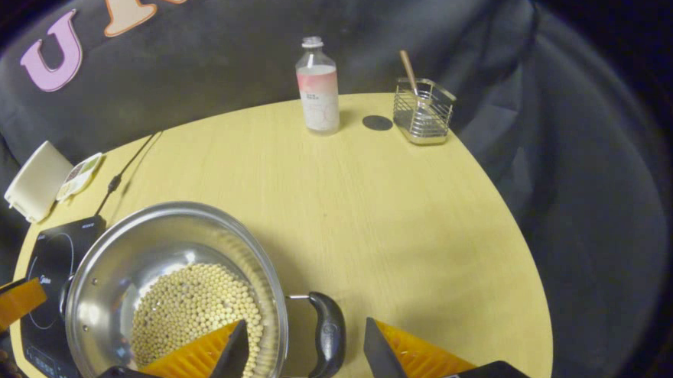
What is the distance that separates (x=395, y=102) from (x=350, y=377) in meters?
0.48

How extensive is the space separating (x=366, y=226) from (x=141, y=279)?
0.30 meters

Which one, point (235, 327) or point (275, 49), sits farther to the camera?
point (275, 49)

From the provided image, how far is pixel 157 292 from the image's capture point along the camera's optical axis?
21.4 centimetres

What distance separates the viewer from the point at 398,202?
0.32 m

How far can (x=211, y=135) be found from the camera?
0.45 m

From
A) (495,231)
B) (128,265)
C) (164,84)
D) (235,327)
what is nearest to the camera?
(235,327)

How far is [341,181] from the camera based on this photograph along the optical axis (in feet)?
1.13

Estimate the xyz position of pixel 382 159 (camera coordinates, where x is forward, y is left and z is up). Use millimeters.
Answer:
(378, -71, 53)

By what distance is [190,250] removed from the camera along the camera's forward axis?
0.24 meters

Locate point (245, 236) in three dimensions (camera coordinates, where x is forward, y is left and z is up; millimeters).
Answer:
(198, 78, -45)

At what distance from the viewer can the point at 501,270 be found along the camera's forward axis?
0.24 m

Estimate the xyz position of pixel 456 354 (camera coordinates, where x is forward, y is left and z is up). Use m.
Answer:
(0.174, -0.133, -0.180)

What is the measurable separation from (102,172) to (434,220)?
706mm

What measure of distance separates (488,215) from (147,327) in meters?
0.48

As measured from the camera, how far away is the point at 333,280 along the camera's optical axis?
0.784 ft

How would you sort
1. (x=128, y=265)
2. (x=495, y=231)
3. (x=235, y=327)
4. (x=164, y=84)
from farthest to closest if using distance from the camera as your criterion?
(x=164, y=84)
(x=495, y=231)
(x=128, y=265)
(x=235, y=327)

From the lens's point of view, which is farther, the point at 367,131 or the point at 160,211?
the point at 367,131

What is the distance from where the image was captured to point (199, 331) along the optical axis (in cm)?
18.7

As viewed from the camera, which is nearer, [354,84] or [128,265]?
[128,265]

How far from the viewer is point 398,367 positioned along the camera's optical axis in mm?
77

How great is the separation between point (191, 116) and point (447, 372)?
647mm

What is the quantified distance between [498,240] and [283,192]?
0.31m
